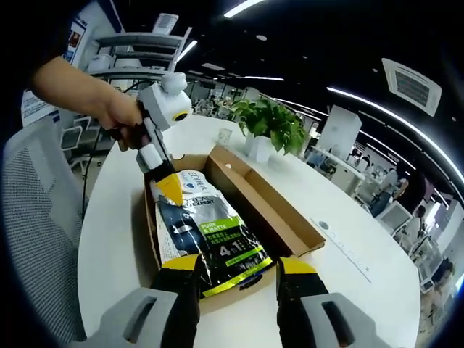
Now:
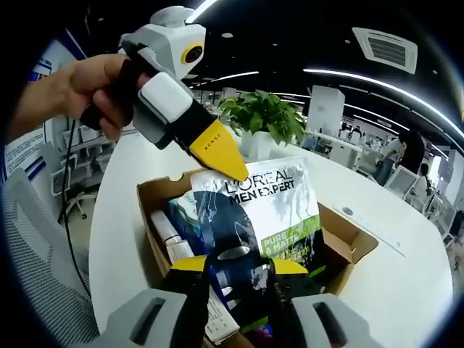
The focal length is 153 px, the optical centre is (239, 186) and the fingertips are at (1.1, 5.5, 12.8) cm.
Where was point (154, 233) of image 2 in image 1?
[149, 196]
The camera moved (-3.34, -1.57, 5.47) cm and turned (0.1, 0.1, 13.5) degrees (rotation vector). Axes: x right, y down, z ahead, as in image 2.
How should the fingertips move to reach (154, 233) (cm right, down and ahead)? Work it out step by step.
Match in image 1: (149, 196)
Lens distortion: too large to triangulate
Estimated depth ≈ 22.0 cm
Right of the camera ≈ -14.1 cm
Down from the camera ≈ 7.8 cm
From the fingertips = (right, down, depth) − fingertips = (-14.1, 7.8, 22.0) − (1.1, 5.5, 12.8) = (-15.2, 2.3, 9.2) cm
Is that point where the fingertips would close? no
